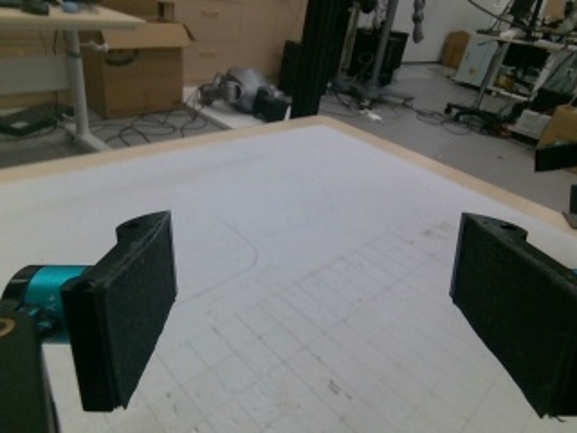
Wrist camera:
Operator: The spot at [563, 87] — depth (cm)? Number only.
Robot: 307.7
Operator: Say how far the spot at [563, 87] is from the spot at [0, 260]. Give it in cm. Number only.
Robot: 379.4
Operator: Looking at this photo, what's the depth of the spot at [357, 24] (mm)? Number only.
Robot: 3734
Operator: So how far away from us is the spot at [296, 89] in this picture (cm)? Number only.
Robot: 149.7
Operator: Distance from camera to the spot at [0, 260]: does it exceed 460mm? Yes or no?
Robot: no
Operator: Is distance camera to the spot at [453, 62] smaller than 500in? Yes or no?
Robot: yes
